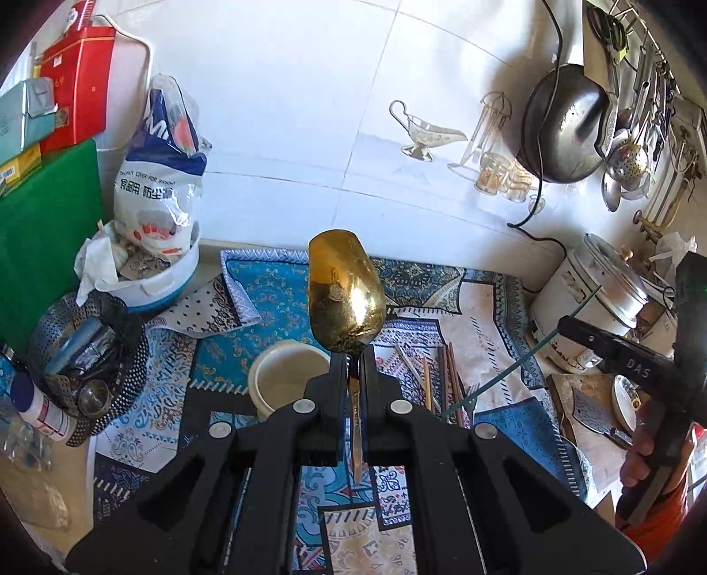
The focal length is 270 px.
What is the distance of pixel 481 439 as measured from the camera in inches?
2.40

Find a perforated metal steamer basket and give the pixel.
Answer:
(89, 358)

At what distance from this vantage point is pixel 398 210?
0.437 metres

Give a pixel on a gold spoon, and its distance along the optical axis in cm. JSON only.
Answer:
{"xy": [345, 297], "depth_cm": 9.4}

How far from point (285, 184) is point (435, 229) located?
10.65 inches

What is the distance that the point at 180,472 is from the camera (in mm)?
46

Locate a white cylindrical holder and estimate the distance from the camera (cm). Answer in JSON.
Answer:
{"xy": [283, 376], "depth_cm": 27.5}

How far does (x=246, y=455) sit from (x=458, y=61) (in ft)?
1.495

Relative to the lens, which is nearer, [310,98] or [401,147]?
[310,98]

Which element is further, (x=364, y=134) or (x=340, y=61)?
(x=364, y=134)

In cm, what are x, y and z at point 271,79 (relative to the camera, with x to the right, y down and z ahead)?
(-10.9, -27.3, 27.3)

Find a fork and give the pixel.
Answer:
(472, 392)

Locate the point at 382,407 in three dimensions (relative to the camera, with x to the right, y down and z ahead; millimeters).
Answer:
(9, 39, 81)

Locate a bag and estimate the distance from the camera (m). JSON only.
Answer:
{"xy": [155, 195], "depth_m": 0.247}

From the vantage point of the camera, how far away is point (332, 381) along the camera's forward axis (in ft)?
0.306

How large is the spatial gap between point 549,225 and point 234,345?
2.141ft

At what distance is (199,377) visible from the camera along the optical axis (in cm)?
29.6

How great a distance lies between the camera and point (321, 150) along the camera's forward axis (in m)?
0.355

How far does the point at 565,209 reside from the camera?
452 mm

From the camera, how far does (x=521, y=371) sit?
1.451 ft

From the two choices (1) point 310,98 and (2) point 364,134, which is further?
(2) point 364,134

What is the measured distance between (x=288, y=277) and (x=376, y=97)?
331 mm
